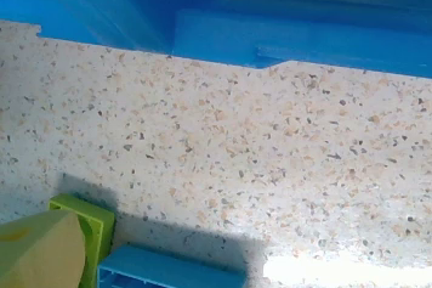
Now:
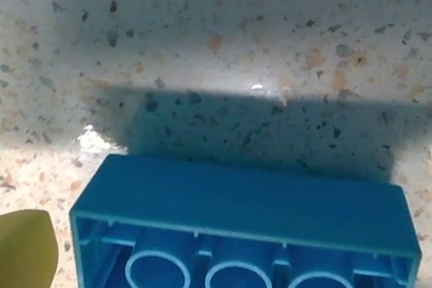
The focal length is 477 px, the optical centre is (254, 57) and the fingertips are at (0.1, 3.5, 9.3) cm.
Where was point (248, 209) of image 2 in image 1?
[171, 272]
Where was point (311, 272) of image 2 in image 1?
out of view
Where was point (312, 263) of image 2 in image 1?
out of view
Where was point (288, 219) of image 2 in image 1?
[183, 279]
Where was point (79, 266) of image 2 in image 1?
out of view
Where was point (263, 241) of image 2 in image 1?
[171, 287]
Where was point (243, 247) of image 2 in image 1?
out of view
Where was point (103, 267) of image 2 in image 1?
out of view
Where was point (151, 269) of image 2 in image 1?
out of view
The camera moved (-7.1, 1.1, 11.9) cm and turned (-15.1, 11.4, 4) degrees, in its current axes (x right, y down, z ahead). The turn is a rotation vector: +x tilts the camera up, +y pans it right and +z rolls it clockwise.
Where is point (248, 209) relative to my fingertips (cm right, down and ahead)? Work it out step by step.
In image 1: (171, 272)
Lens distortion: small
With the camera's turn undone = (171, 272) rotated by (15.1, -11.4, -4) degrees = (90, 149)
Disparity in x = 90 - 248 = -158 px
Pixels from centre = 90 - 254 = -164 px
Depth = (focal length · move right - pixels from centre · move ahead) / disparity = (477 · (-7.1) - (-164) · 11.9) / (-158) = (-3386.7 - (-1951.6)) / (-158) = -1435.1 / (-158) = 9.1 cm
Right of the camera = (x - centre x) · depth / focal length = (248 - 254) · 9.1 / 477 = -0.1 cm
Down from the camera = (y - centre y) · depth / focal length = (209 - 57) · 9.1 / 477 = 2.9 cm
Offset = (right, down, depth) - fingertips = (-0.1, 2.9, 9.1) - (0.1, 3.5, 9.3) = (-0.2, -0.6, -0.2) cm
Is that point where the fingertips would close? yes
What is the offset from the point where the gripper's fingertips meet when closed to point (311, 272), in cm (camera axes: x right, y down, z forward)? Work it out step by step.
In image 1: out of view, so can't triangulate
Depth ≈ 8.8 cm
Right of the camera = (x - centre x) · depth / focal length = (311 - 254) · 8.8 / 477 = 1.1 cm
Down from the camera = (y - centre y) · depth / focal length = (272 - 57) · 8.8 / 477 = 4.0 cm
Offset = (right, down, depth) - fingertips = (1.1, 4.0, 8.8) - (0.1, 3.5, 9.3) = (1.0, 0.5, -0.5) cm
Is that point where the fingertips would close? yes
